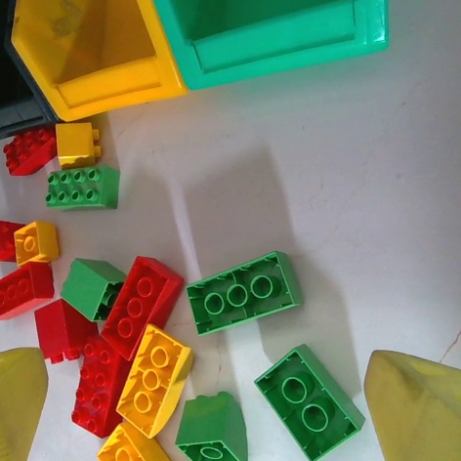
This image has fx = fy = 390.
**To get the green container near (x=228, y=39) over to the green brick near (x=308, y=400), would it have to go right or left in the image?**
right

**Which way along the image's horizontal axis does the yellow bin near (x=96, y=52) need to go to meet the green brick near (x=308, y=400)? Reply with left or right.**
right

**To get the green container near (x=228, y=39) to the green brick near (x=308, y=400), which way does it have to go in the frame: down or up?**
down

